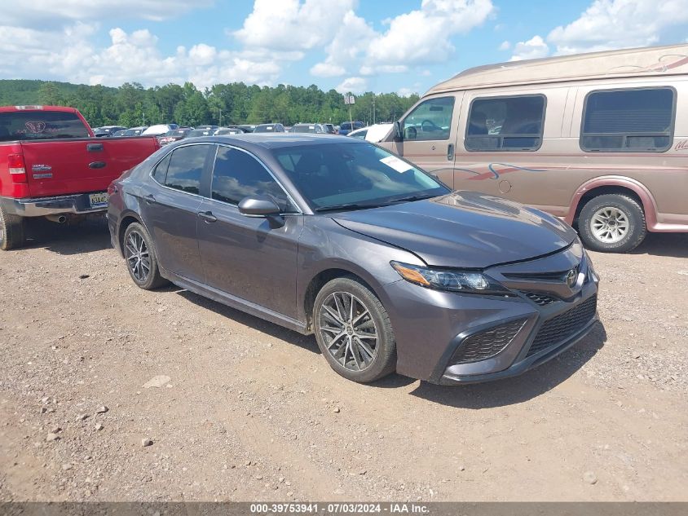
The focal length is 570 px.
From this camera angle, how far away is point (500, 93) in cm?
804

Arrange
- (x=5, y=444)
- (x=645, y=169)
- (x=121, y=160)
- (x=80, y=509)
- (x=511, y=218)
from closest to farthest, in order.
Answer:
(x=80, y=509)
(x=5, y=444)
(x=511, y=218)
(x=645, y=169)
(x=121, y=160)

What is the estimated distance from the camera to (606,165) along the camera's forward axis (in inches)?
284

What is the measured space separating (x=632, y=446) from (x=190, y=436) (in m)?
2.49

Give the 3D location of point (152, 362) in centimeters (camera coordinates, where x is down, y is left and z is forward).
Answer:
(81, 148, 441)

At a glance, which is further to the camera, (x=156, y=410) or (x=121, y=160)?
(x=121, y=160)

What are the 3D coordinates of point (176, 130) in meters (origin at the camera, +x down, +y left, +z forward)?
(-8.96, 11.74, 39.99)

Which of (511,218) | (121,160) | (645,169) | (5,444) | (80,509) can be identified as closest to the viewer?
(80,509)

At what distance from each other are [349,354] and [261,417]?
73cm

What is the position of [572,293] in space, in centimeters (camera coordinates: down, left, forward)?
(23, -147, 367)

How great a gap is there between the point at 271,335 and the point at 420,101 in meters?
5.46

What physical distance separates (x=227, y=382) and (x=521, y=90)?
593 cm

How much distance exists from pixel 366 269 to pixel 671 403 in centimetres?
204

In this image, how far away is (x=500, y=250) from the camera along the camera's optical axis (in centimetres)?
356

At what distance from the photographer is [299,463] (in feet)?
10.2

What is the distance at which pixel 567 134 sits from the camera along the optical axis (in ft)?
24.5

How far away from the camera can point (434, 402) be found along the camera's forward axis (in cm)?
366

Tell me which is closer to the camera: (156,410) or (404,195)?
(156,410)

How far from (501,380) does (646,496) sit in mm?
1255

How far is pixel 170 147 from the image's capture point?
5.76m

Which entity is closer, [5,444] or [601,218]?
[5,444]

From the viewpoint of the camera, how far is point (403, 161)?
208 inches

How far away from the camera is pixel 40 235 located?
922 cm
